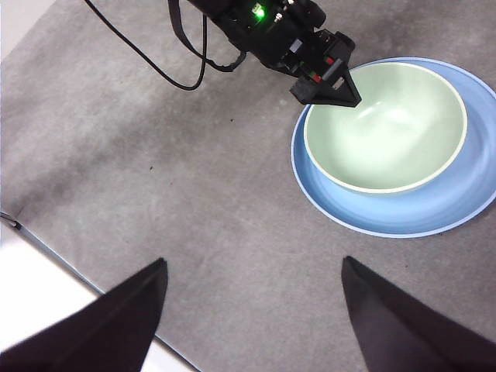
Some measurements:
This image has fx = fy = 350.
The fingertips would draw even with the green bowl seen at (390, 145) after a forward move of 9.8 in.
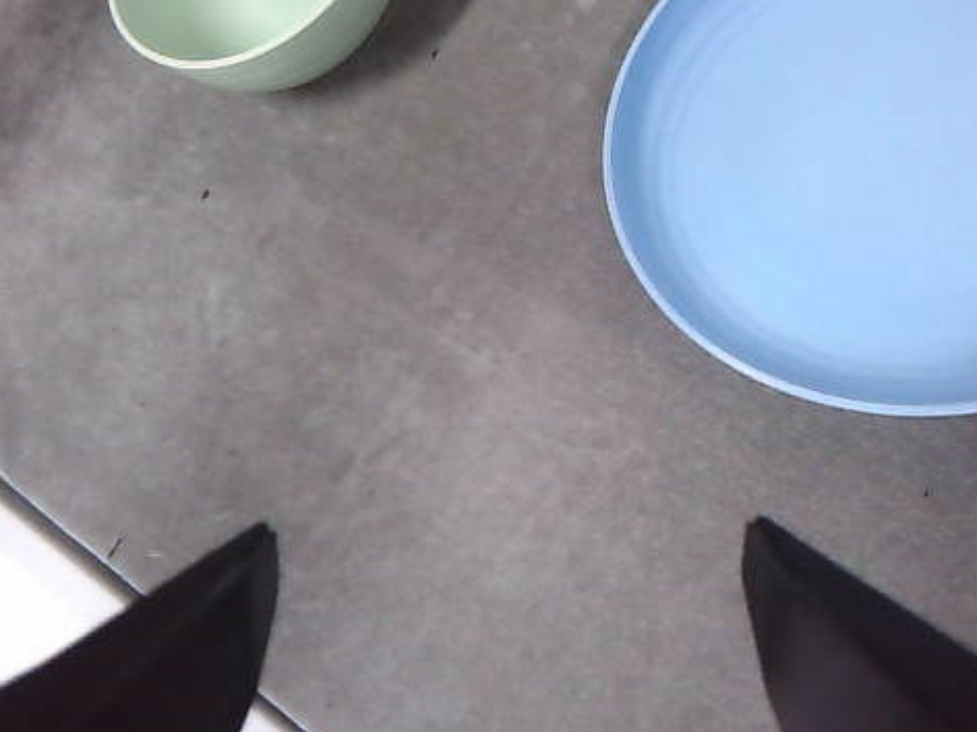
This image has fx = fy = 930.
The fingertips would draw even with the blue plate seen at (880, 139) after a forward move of 8.8 in.
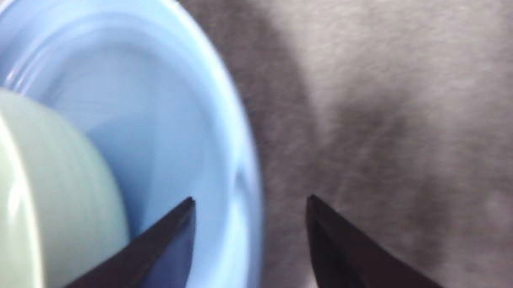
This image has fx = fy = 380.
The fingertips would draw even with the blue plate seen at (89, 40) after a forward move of 3.2 in.
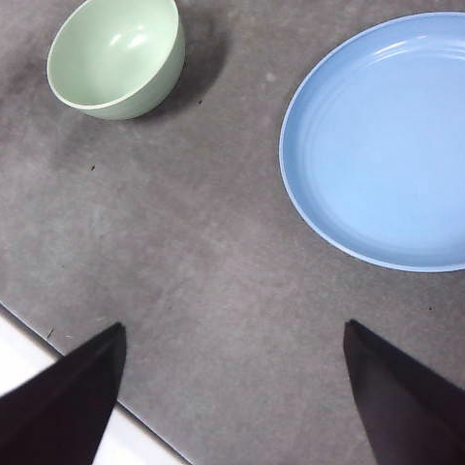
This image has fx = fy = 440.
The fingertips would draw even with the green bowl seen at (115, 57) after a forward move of 15.0 in.
